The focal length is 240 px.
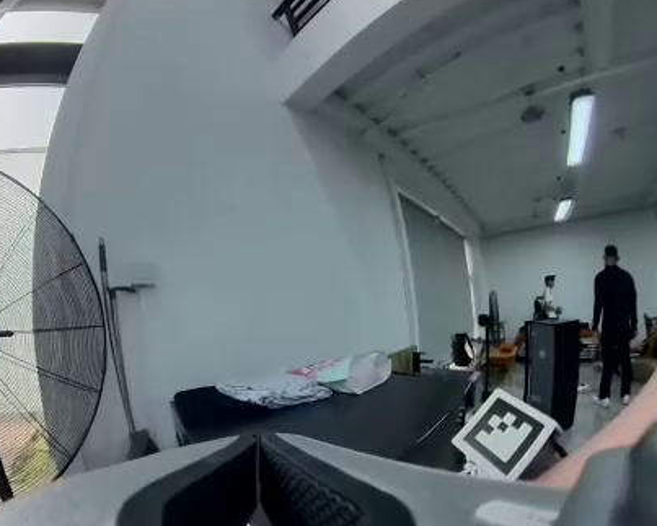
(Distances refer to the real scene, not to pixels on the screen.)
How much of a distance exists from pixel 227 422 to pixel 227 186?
97.6cm

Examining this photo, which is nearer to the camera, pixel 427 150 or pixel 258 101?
pixel 258 101

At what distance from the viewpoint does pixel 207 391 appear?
520 mm

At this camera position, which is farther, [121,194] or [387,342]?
[387,342]

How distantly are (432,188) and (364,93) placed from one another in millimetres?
1822

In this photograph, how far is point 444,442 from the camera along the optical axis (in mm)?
361

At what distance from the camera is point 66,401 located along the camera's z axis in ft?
1.260

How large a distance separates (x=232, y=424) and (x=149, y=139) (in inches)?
43.07

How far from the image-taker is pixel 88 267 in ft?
1.809

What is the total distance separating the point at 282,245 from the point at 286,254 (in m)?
0.051

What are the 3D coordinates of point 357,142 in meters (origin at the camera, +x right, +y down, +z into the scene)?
(0.277, -1.029, 2.123)

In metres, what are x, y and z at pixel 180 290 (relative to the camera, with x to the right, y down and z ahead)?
(-0.529, 0.086, 0.776)

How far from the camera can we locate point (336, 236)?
5.096 feet

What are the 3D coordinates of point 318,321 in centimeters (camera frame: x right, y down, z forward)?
(-4.5, 30.5, 127.3)

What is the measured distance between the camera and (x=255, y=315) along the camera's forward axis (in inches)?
39.05

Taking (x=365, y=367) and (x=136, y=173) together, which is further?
(x=136, y=173)

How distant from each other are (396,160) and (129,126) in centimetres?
233.8

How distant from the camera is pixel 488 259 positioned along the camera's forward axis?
5.136m

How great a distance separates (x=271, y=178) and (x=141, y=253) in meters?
0.771

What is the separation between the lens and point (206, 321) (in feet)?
2.698

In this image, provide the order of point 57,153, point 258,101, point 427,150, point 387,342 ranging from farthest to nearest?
point 427,150 > point 387,342 > point 258,101 > point 57,153

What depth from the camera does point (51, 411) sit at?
33.8 cm

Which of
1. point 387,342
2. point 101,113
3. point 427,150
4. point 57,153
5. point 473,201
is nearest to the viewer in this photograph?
point 57,153
